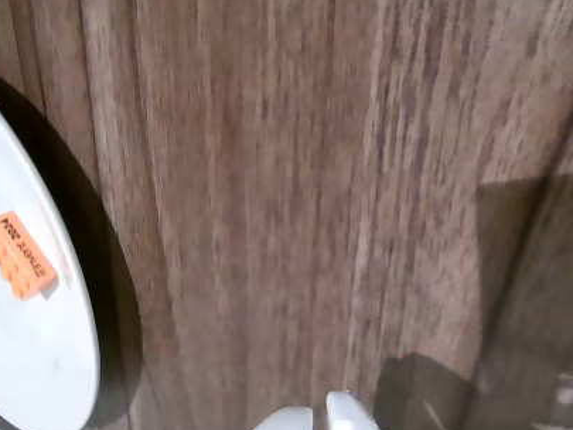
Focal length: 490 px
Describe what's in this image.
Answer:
A wrist camera looks down at a wood-grain surface with a partly visible round white dish at the left, an orange toy brick with printed text on it, pale gripper tips at the bottom edge and shadows at the right.
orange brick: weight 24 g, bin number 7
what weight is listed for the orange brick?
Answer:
The orange brick is listed at 24 g.
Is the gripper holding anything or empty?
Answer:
The gripper looks empty, with nothing visible between its tips.
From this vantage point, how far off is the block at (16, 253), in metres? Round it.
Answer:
approx. 0.22 m
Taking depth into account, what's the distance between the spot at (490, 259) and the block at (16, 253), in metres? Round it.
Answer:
approx. 0.20 m
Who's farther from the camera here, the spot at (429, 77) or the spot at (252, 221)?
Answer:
the spot at (252, 221)
